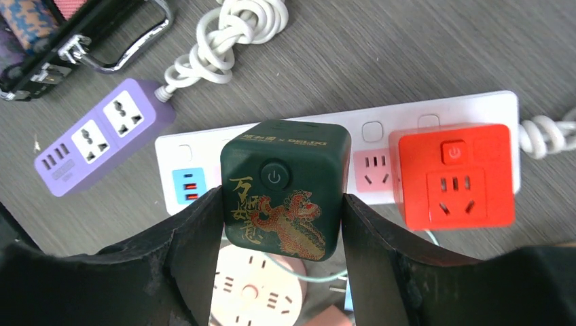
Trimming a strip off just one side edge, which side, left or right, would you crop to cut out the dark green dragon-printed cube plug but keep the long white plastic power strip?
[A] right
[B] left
[A] right

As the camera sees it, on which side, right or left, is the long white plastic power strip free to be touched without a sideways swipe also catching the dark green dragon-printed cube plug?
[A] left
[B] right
[A] left

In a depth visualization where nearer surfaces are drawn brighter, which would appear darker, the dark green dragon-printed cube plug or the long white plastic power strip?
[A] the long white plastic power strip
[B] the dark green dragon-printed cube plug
[A] the long white plastic power strip

